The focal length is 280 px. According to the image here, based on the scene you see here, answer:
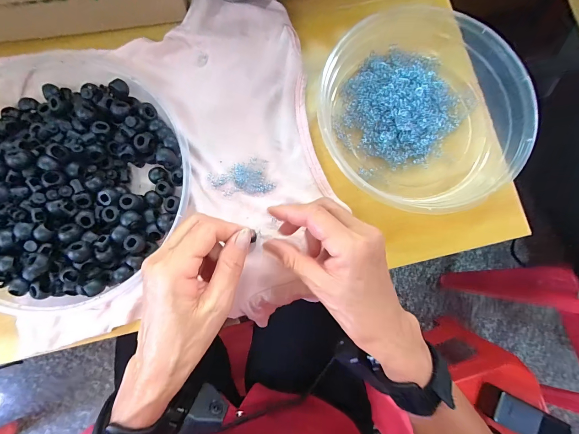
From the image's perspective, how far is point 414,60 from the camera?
1.029 feet

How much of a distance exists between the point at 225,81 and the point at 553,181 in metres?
0.555

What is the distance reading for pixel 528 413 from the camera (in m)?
0.474

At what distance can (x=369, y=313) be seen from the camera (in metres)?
0.204

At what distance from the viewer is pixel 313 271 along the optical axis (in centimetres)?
21.8

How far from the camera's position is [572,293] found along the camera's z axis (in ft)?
1.660

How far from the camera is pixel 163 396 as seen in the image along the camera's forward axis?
0.626ft

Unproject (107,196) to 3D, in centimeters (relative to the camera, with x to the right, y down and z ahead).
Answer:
(-16.8, -1.9, 25.3)

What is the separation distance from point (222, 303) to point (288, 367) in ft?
0.813

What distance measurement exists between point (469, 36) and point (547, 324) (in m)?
0.884

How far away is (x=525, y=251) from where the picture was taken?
802 millimetres

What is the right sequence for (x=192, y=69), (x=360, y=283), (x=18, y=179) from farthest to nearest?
(x=192, y=69) → (x=18, y=179) → (x=360, y=283)

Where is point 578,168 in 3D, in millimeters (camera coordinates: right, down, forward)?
(446, -74, 442)

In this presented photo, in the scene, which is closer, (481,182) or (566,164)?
(481,182)

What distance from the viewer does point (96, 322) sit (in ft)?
0.843

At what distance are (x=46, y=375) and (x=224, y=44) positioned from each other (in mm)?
947

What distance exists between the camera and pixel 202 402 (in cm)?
22.0

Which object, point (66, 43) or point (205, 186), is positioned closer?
point (205, 186)

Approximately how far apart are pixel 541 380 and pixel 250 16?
43.71 inches

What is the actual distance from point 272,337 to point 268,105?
0.321 metres

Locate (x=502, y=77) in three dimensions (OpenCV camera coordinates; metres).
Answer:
(0.216, -0.141, 0.293)

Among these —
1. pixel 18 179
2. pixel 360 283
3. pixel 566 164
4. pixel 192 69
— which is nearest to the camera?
pixel 360 283

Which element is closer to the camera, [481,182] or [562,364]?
[481,182]
